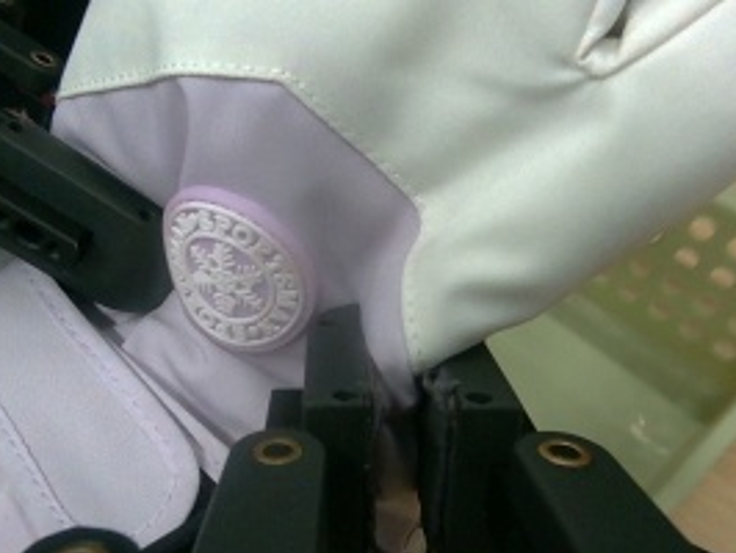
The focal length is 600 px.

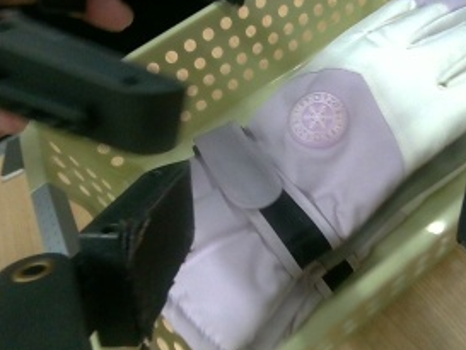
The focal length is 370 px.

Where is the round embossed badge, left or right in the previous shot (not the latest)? left
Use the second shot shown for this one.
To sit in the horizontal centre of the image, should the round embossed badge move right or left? left
